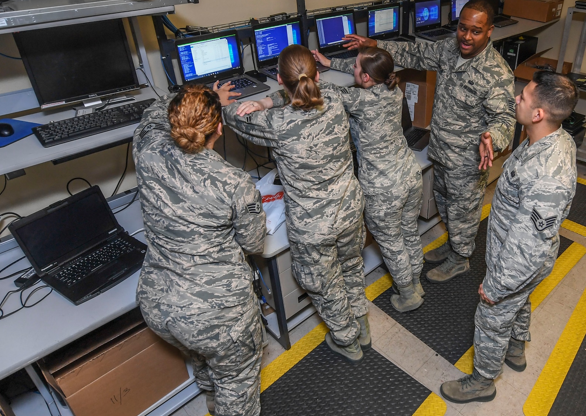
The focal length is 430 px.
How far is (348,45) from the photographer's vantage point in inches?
118

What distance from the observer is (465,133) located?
246 centimetres

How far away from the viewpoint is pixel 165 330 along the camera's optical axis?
168 cm

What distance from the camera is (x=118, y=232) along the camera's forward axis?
2.17 m

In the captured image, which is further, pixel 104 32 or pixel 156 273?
pixel 104 32

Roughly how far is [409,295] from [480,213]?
802 millimetres

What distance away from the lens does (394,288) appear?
9.00ft

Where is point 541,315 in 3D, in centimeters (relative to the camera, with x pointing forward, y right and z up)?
(250, 152, -66)

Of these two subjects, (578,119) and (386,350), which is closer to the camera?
(386,350)

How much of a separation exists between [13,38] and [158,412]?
6.21 feet

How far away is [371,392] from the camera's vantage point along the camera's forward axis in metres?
2.16

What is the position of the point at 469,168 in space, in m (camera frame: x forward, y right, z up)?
(2.51, 1.06, 0.23)

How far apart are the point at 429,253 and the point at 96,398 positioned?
2.19 m

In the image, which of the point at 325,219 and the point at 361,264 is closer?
the point at 325,219

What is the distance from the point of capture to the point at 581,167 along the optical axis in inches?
154

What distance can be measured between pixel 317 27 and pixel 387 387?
2362mm

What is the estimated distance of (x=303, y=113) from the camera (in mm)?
1754

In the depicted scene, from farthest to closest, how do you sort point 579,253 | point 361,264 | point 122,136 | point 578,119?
point 578,119
point 579,253
point 361,264
point 122,136

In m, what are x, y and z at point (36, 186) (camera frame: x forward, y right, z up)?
(2.37, -1.36, 0.11)

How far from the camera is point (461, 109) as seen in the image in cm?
244

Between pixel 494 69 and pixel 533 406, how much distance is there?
1762mm

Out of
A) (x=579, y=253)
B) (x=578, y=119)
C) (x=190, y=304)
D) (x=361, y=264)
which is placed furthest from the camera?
(x=578, y=119)

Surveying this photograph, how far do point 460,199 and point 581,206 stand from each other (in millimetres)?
1513
